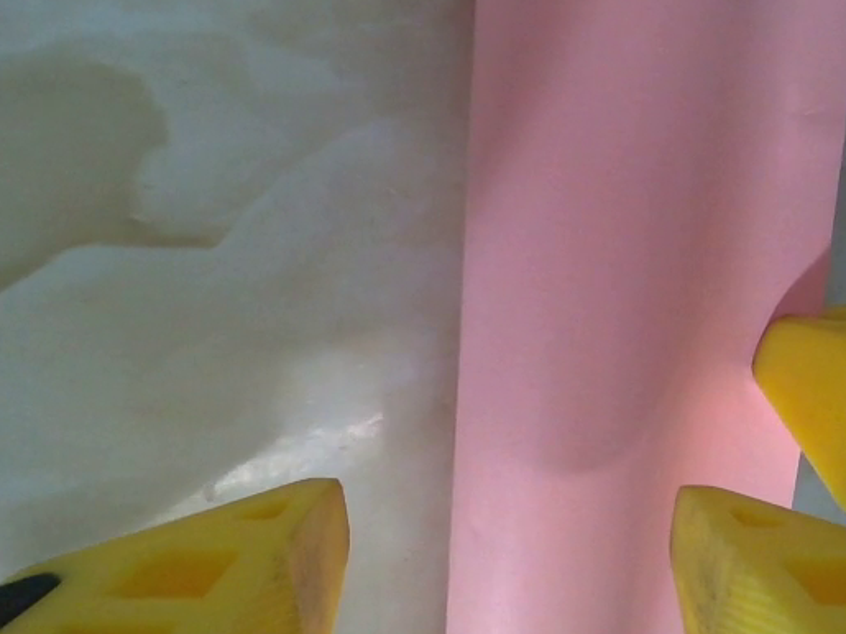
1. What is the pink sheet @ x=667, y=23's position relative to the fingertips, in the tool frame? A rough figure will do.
29 millimeters right / 62 millimeters up / 61 millimeters forward
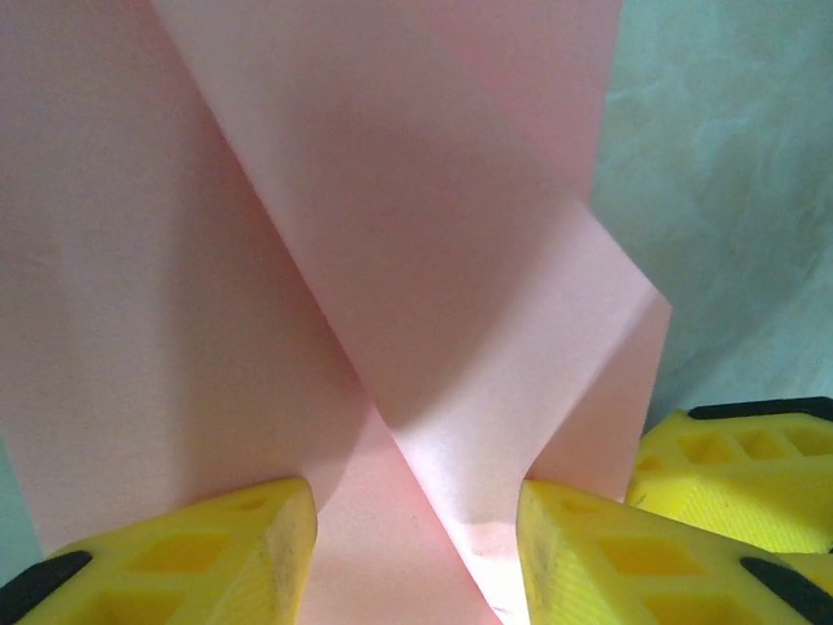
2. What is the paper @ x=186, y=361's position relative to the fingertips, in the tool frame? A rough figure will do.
34 millimeters left / 33 millimeters up / 4 millimeters back
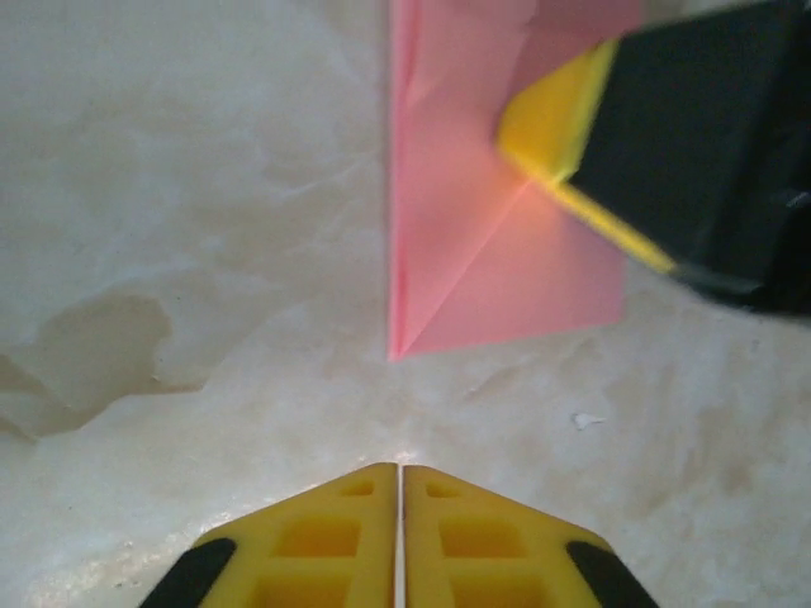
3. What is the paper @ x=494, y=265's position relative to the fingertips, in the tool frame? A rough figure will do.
29 millimeters right / 15 millimeters up / 77 millimeters forward
